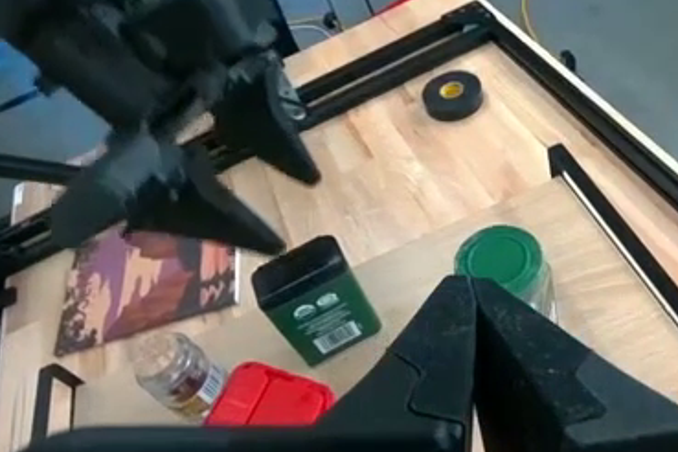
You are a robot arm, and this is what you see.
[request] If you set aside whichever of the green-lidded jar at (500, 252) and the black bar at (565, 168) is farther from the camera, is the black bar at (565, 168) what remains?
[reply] no
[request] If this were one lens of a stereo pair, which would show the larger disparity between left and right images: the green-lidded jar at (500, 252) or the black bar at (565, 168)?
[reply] the green-lidded jar
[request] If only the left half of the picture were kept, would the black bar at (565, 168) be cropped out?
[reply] yes
